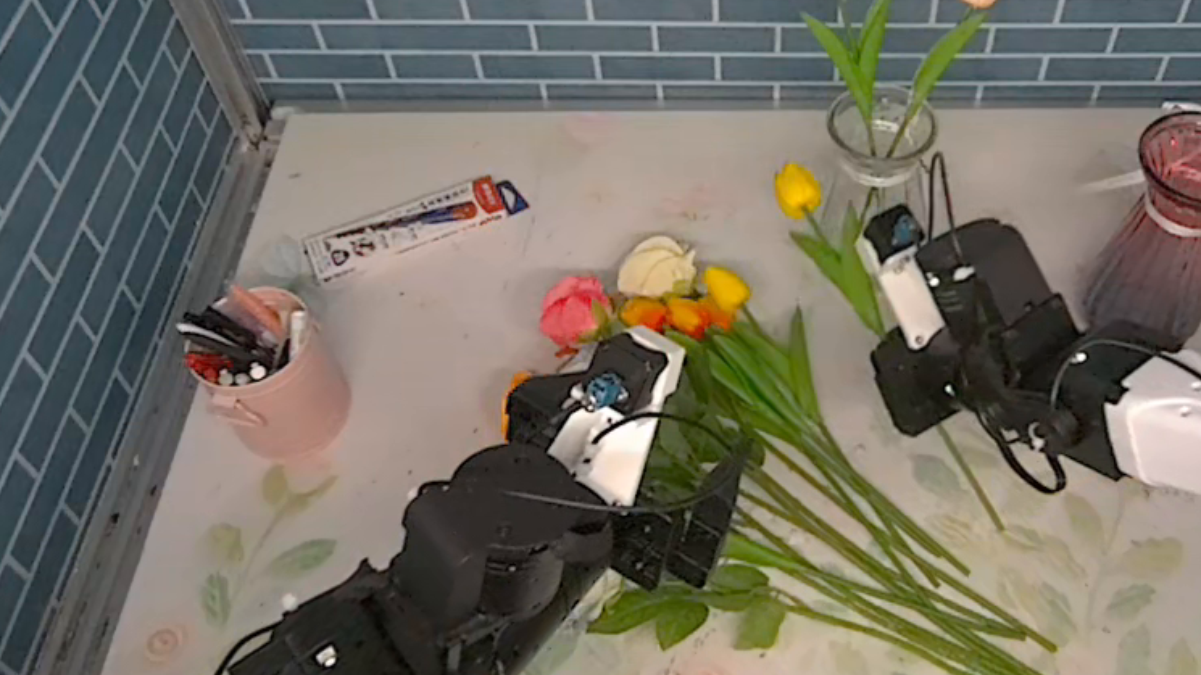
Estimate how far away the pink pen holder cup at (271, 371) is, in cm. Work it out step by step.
Endpoints: (219, 414), (323, 328)
Actual size ≈ 9.8 cm
Apparent size = √((323 - 219)² + (414 - 328)²) = 135 px
Focal length ≈ 1190 px
Depth = focal length × actual size / apparent size = 1190 × 9.8 / 135 = 86.4 cm
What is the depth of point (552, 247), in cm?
112.2
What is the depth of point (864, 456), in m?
0.978
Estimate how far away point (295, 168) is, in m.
1.185
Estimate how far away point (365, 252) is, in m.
1.100
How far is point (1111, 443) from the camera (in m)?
0.633
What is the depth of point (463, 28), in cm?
119.3
